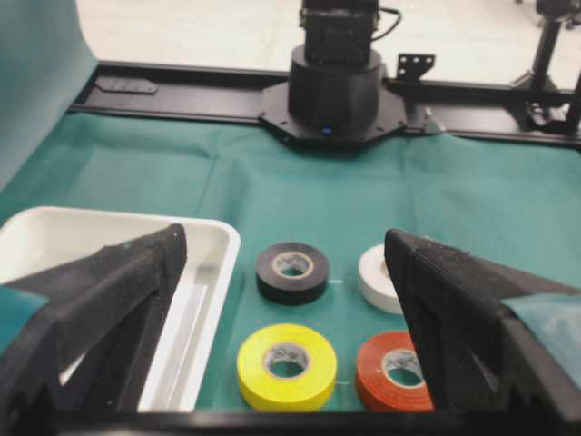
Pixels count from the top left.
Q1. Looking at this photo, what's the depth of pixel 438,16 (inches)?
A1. 129.6 in.

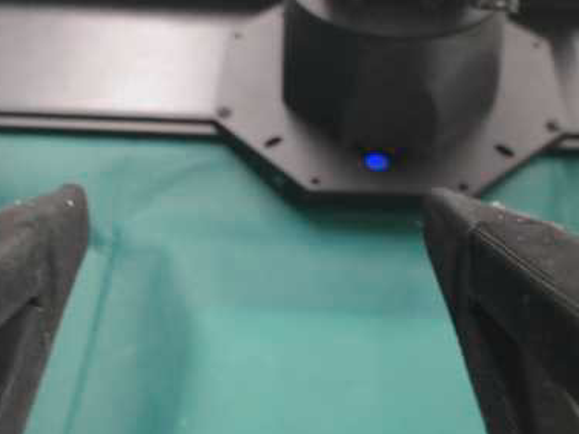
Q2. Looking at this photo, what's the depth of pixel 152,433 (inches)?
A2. 16.7 in.

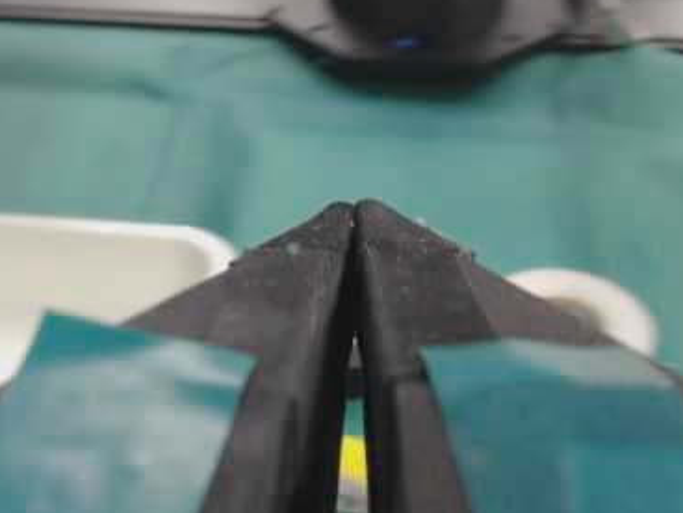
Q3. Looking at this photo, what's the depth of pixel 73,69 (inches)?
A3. 29.5 in.

